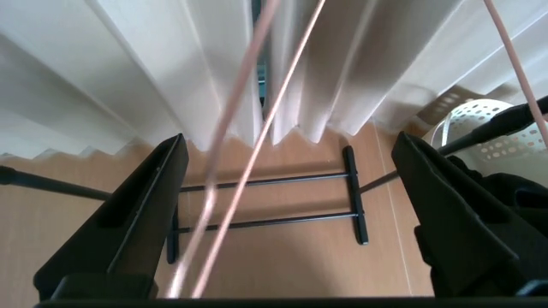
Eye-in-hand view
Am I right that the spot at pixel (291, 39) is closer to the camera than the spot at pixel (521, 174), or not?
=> Yes
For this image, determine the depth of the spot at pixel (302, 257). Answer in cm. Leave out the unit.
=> 108.5
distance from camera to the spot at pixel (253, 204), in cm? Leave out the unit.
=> 114.0
